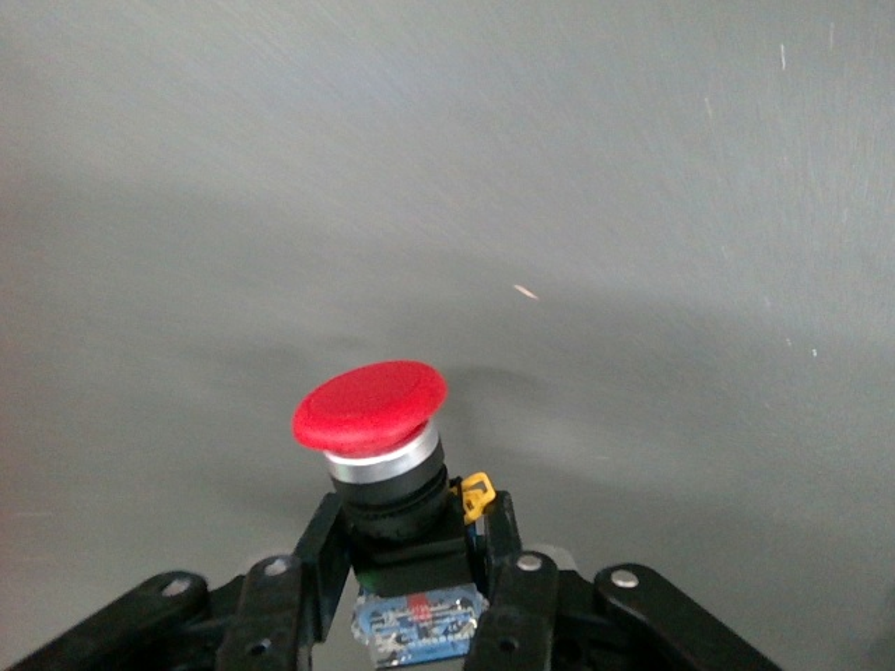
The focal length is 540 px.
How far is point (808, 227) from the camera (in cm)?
17.2
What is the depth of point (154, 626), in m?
0.098
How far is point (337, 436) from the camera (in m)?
0.127
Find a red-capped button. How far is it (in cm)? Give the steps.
Position in the image: (361, 413)
Edge pixels: (295, 436), (446, 385)
Size in pixels = √((446 - 295)² + (436 - 385)²) = 159 px
Actual size ≈ 4.0 cm
Depth = focal length × actual size / size in pixels = 540 × 4.0 / 159 = 13.6 cm
